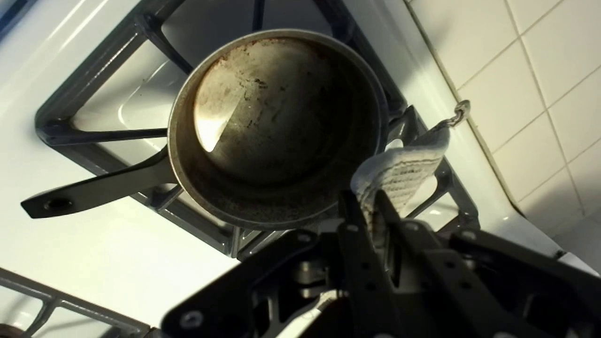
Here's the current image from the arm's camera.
The estimated depth of the pot near <277, 117> from the camera is 30 cm.
The estimated depth of the white stove near <94, 253> from the camera is 36 cm.
Measured from the camera, the closer of pixel <336, 165> and pixel <45, 193> is pixel <45, 193>.
